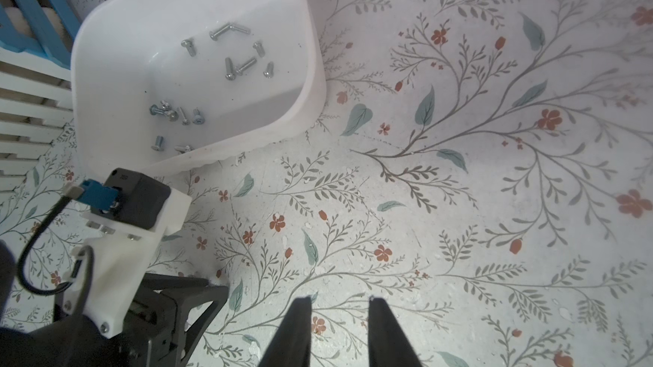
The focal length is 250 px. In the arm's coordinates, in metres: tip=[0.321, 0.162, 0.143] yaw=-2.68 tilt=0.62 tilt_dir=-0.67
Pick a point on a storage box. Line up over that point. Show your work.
Storage box: pixel (293, 114)
Going straight down, the gripper lands at: (382, 245)
Error right in the picture ~ -0.053 m
Error up in the picture ~ 0.095 m
Picture right, in the arm's axes = (cos(yaw), sin(yaw)) = (cos(-2.68), sin(-2.68)) = (-0.895, -0.445)
Picture up, in the arm's axes = (-sin(yaw), cos(yaw)) = (0.445, -0.895)
Move = error right * picture right + error up * picture up = -0.053 * (-0.895, -0.445) + 0.095 * (0.445, -0.895) = (0.090, -0.061) m
New position = tip + move = (0.321, 0.162) + (0.090, -0.061) = (0.411, 0.101) m
Distance to move = sqrt(0.090**2 + (-0.061)**2) = 0.109 m
Lined up before moving (within 0.02 m)? 0.109 >= 0.02, so no
